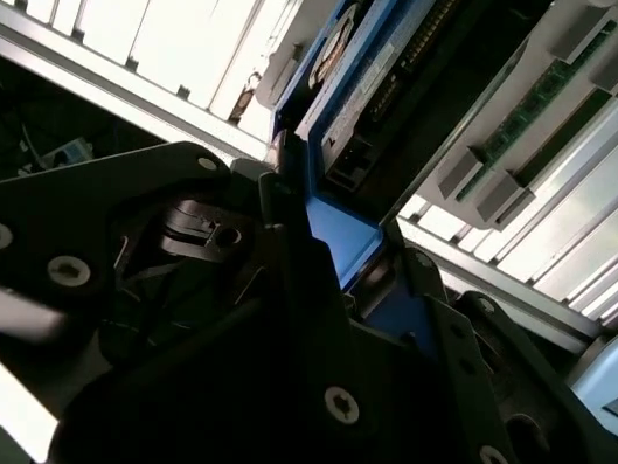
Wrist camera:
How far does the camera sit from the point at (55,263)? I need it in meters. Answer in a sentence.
The point at (55,263) sits about 0.066 m away.

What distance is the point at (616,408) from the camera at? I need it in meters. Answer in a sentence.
Its depth is about 0.425 m.

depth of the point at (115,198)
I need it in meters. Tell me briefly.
0.084 m.

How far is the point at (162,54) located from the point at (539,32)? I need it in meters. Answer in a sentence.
I'd say 0.245 m.

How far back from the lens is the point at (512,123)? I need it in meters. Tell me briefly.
0.308 m, roughly.

